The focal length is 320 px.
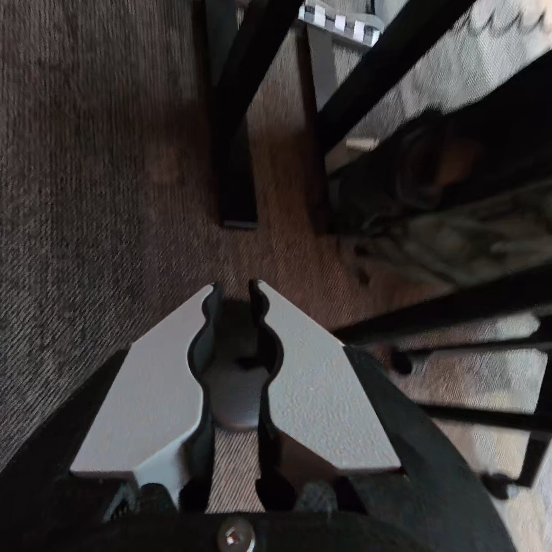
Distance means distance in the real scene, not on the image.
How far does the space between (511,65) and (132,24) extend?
144.0cm

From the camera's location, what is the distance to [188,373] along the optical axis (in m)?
0.08

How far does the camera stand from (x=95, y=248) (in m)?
0.53

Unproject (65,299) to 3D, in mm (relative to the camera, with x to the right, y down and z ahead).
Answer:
(-345, 41, 487)

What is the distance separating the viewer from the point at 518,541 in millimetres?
801

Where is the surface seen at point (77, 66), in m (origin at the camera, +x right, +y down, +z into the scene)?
(-0.375, -0.386, 0.617)

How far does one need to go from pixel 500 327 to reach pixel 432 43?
0.76m

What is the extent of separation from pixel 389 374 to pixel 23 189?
81.2 cm

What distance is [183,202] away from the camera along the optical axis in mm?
639

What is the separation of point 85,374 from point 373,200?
519 mm

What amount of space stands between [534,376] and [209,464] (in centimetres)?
99.9

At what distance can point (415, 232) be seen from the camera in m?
0.49

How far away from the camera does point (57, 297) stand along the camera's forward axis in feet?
1.58

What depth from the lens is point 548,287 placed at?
19.8cm

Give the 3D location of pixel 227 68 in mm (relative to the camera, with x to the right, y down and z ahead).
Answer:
(-101, -393, 672)

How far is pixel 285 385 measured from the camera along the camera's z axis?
81 millimetres

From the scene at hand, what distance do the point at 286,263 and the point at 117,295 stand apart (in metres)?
0.35

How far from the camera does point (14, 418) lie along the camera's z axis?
40.8 centimetres
